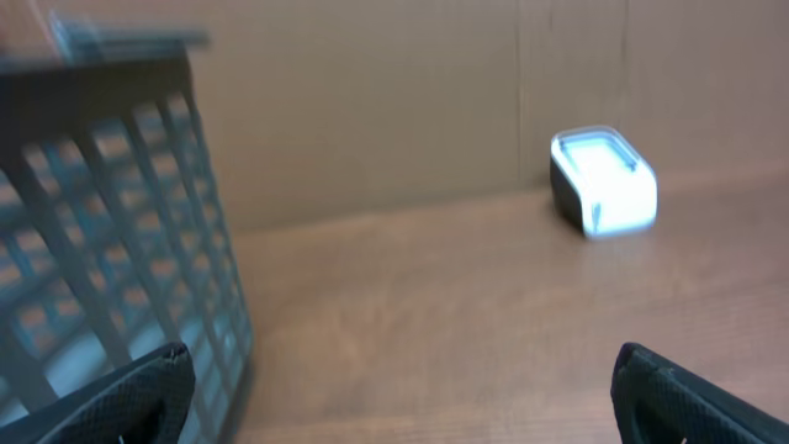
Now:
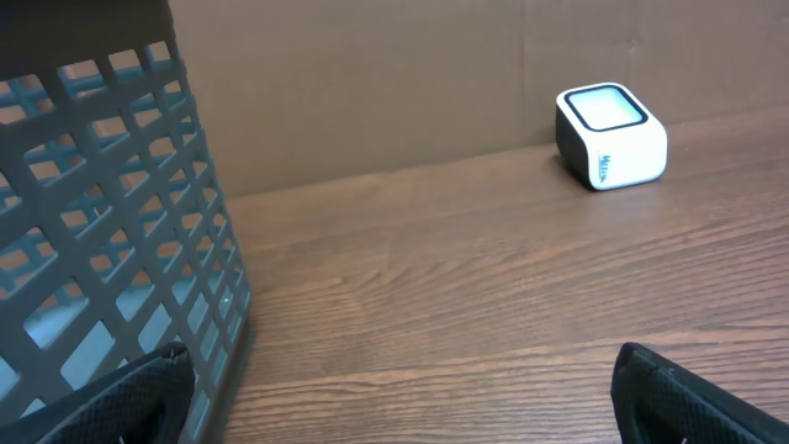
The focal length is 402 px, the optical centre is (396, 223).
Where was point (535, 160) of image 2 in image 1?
[531, 204]
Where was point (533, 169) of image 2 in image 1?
[528, 214]
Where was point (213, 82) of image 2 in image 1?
[222, 124]
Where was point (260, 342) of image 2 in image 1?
[259, 385]
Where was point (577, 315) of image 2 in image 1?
[572, 363]
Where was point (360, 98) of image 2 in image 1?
[362, 142]
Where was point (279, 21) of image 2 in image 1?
[287, 70]
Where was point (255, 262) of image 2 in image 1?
[256, 302]
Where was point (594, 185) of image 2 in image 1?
[588, 233]
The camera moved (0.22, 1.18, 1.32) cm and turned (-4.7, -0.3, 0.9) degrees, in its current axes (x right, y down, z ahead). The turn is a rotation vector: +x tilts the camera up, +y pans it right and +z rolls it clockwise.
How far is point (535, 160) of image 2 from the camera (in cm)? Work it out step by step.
In image 1: (531, 204)
Lens distortion: small
Corrected for the turn = (531, 204) rotated by (4.7, 0.3, -0.9) degrees = (534, 169)
Disparity in y = 169 - 160 = 9 px, too small to triangulate
Depth ≈ 56.2 cm
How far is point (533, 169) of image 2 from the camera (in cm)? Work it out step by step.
In image 1: (528, 214)
Lens distortion: small
Corrected for the turn = (528, 214) rotated by (4.7, 0.3, -0.9) degrees = (531, 179)
Disparity in y = 179 - 169 = 10 px
Pixels from centre = 179 - 223 = -44 px
Depth = (focal length · move down - pixels from centre · move ahead) / disparity = (402 · 1.18 - (-44) · 1.32) / 10 = (474.36 - (-58.08)) / 10 = 532.44 / 10 = 53.2 cm
